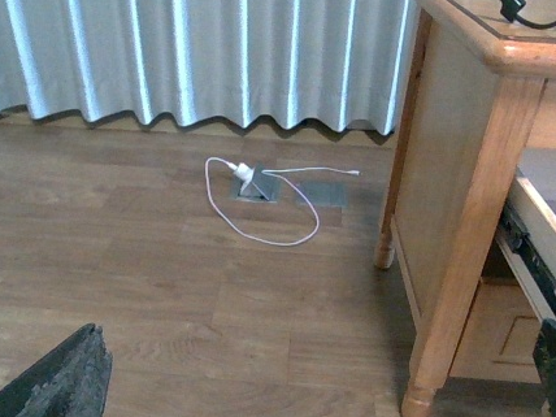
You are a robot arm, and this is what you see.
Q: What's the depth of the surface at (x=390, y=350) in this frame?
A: around 828 mm
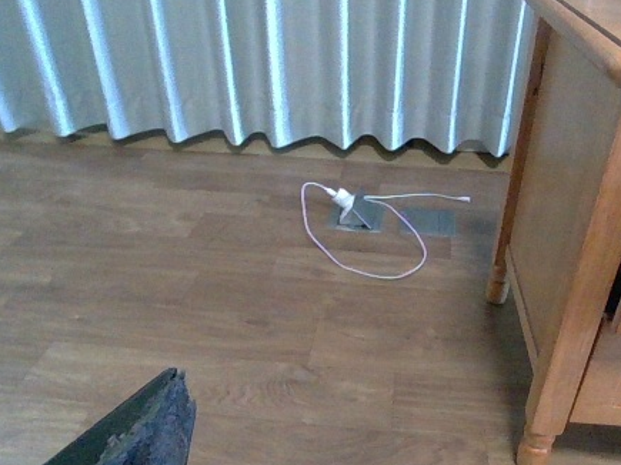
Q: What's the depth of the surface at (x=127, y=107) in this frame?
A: around 1588 mm
